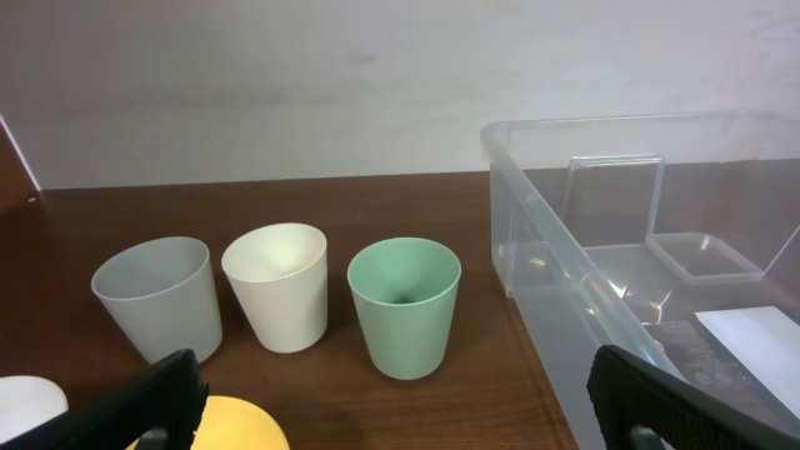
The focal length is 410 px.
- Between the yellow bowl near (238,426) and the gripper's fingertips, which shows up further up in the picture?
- The gripper's fingertips
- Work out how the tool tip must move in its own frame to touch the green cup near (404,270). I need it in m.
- Right: 0.003 m, down: 0.100 m, forward: 0.201 m
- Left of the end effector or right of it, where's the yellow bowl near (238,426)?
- Left
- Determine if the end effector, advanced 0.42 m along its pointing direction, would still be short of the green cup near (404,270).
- Nope
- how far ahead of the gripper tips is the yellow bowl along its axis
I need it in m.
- About 0.087 m
